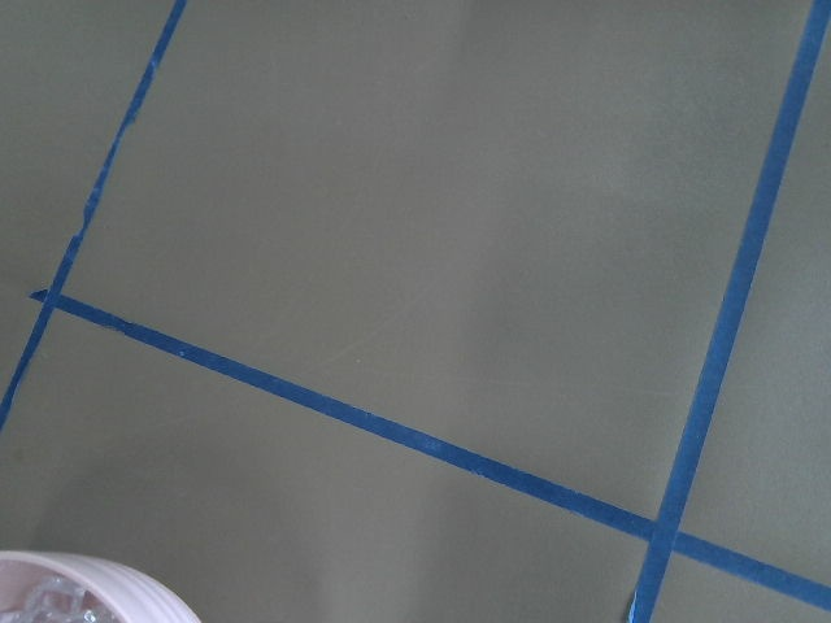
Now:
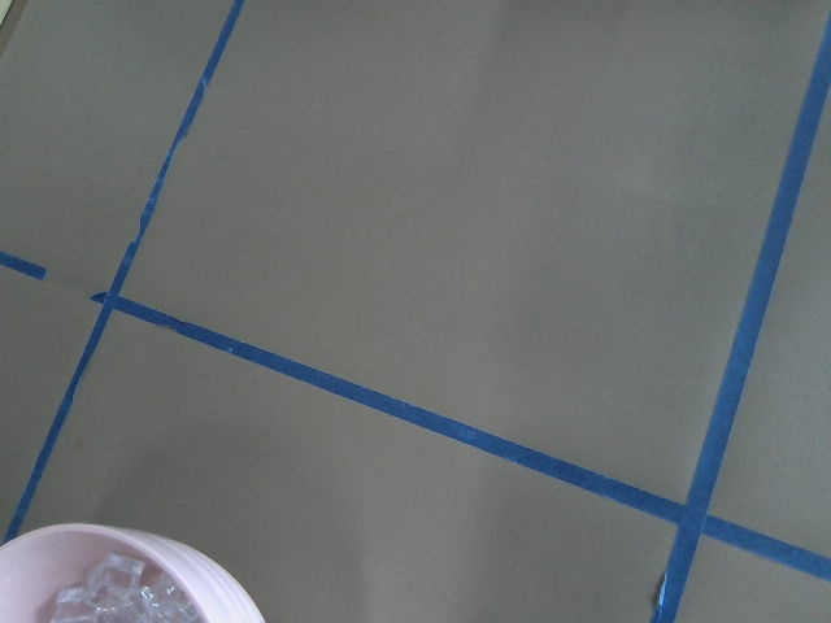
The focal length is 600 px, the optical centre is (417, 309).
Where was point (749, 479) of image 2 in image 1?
[722, 495]
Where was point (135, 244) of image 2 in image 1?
[79, 238]
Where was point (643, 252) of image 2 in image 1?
[616, 256]
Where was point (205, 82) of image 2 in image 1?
[155, 64]
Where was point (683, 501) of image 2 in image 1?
[654, 517]
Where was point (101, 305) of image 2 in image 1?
[42, 304]
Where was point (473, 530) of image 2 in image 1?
[437, 546]
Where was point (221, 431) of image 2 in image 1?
[171, 441]
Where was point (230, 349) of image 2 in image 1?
[181, 353]
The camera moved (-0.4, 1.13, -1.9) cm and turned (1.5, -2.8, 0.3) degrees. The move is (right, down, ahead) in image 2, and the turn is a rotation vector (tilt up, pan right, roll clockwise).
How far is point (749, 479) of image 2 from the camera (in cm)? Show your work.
Same point in image 1: (722, 495)
Lens distortion: small
Corrected for the turn = (722, 495) rotated by (-1.5, 2.8, -0.3) degrees = (764, 516)
Parallax in y = 516 - 479 = 37 px
Pixels from centre = 516 - 309 = 207 px
Depth = (focal length × move down - pixels from centre × move ahead) / parallax = (600 × 1.13 - 207 × (-1.9)) / 37 = (678 - (-393.3)) / 37 = 1071.3 / 37 = 29.0 cm
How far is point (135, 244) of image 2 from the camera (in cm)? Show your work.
Same point in image 1: (79, 238)
Lens distortion: small
Corrected for the turn = (79, 238) rotated by (-1.5, 2.8, -0.3) degrees = (117, 257)
Parallax in x = 117 - 135 = -18 px
Pixels from centre = 117 - 417 = -300 px
Depth = (focal length × move right - pixels from centre × move ahead) / parallax = (600 × (-0.4) - (-300) × (-1.9)) / (-18) = (-240 - 570) / (-18) = -810 / (-18) = 45.0 cm
